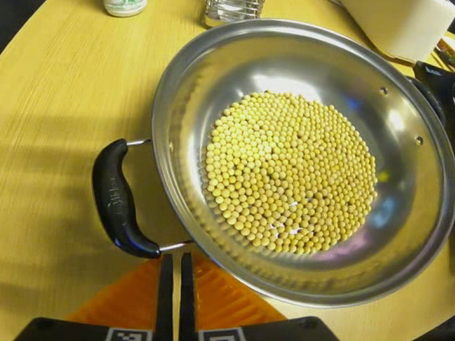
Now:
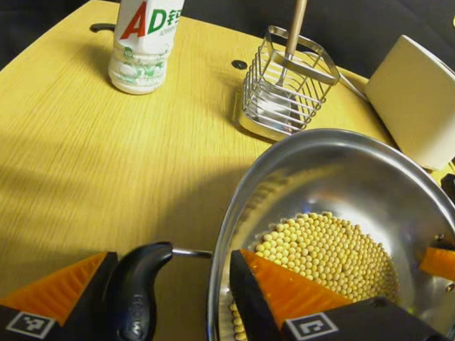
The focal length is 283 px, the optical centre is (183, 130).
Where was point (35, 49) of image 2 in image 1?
[47, 5]
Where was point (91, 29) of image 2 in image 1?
out of view
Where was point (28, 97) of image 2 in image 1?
[50, 32]
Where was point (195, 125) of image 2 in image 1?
[170, 31]
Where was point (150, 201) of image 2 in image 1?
[135, 75]
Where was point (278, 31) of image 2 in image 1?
out of view
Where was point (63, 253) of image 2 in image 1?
[77, 109]
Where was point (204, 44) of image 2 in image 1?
out of view
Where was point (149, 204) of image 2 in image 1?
[134, 77]
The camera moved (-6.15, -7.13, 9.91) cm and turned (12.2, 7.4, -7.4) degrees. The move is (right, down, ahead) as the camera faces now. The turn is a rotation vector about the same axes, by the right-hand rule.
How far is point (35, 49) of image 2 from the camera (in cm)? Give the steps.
In image 1: (47, 5)
Lens distortion: too large to triangulate
Estimated depth ≈ 30.6 cm
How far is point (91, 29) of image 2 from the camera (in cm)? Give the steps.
In image 1: out of view, so can't triangulate
Estimated depth ≈ 37.7 cm
